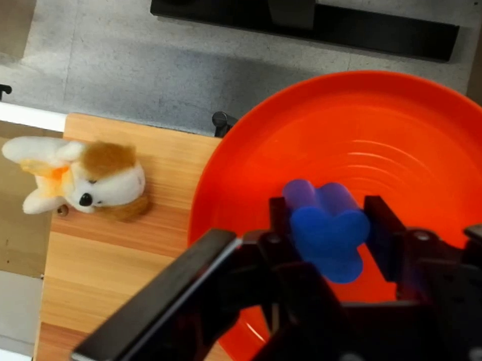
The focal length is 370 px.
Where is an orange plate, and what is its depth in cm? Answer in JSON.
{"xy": [443, 160], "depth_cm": 18.8}
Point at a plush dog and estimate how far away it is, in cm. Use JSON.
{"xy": [77, 175], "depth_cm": 18.9}
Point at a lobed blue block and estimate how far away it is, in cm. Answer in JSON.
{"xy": [330, 235], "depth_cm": 15.4}
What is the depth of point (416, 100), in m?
0.188
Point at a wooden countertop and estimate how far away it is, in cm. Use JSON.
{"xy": [107, 271], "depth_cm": 22.3}
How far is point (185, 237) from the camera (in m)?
0.216
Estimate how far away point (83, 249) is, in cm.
22.4
